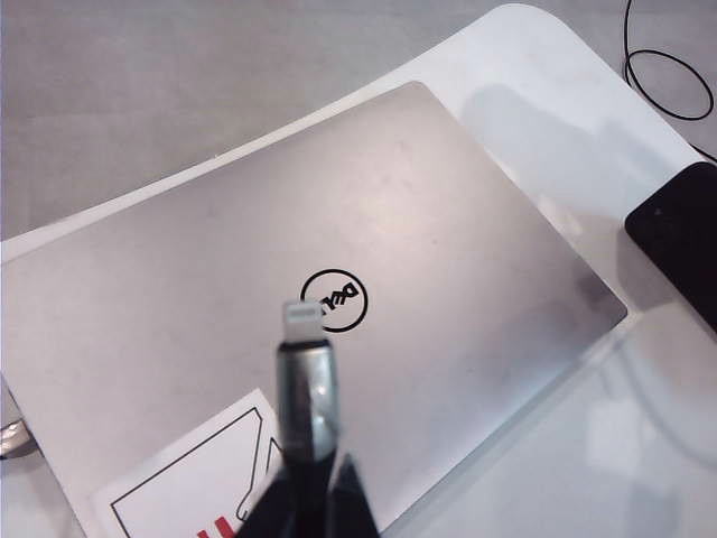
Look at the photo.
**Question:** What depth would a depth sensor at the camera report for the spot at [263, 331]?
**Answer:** Close to 28.6 centimetres.

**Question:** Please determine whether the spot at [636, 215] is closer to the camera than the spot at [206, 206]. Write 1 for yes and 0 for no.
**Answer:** 0

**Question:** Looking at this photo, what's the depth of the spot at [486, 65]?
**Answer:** Its depth is about 44.4 centimetres.

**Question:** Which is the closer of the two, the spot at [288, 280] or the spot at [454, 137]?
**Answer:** The spot at [288, 280] sits closer.

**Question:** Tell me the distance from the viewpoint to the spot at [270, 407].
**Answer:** It's about 26.9 centimetres away.

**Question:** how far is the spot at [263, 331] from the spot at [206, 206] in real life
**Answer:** Somewhere around 8.7 centimetres.

